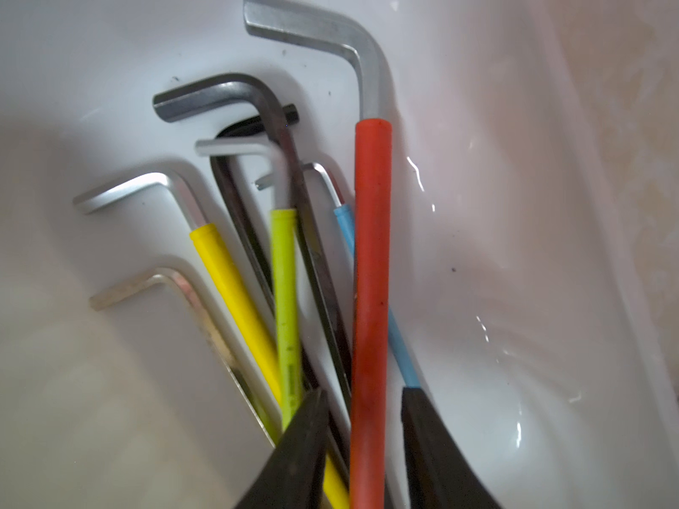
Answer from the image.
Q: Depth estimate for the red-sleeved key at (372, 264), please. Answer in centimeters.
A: About 10.4 centimeters from the camera.
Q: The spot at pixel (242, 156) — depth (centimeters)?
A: Somewhere near 11.3 centimeters.
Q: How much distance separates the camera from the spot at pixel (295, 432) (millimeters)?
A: Roughly 79 millimeters.
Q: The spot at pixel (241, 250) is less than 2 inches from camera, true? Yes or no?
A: No.
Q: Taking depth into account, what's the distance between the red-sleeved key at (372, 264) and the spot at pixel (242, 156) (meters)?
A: Roughly 0.064 meters.
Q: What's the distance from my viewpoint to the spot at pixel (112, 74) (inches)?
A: Somewhere near 4.0 inches.
